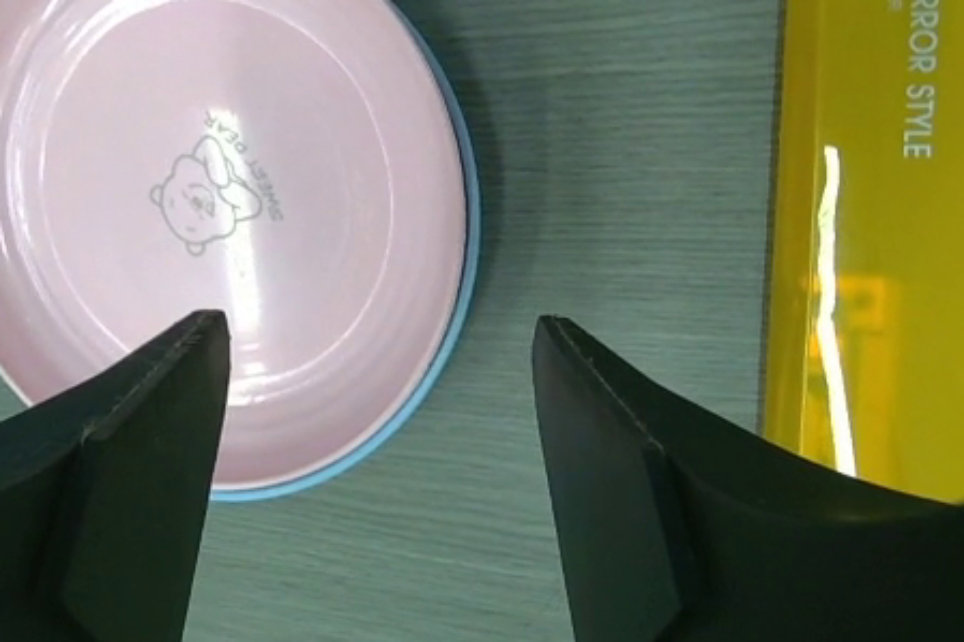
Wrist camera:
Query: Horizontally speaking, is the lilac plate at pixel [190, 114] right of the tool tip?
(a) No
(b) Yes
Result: (a) No
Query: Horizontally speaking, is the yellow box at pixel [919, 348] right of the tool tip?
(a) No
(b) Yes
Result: (b) Yes
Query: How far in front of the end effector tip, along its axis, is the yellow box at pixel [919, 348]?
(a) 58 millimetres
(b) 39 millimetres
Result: (b) 39 millimetres
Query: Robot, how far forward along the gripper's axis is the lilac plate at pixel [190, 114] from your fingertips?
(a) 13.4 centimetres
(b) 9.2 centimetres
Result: (a) 13.4 centimetres
